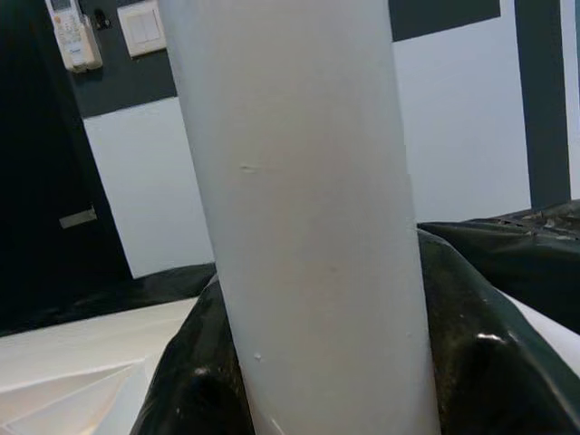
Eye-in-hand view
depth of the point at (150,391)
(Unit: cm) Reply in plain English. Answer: Depth: 5.9cm.
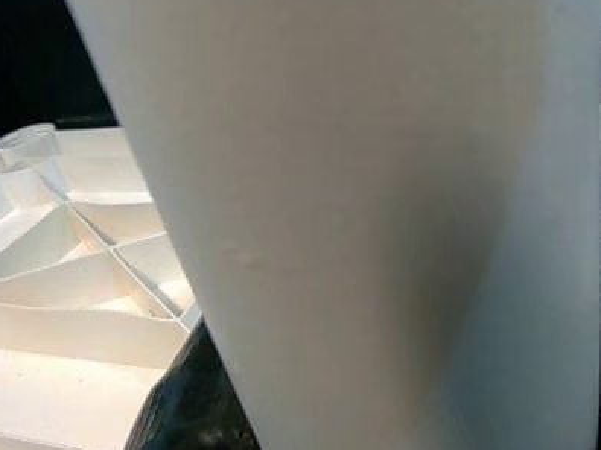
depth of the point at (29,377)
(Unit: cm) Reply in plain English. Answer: Depth: 32.3cm.
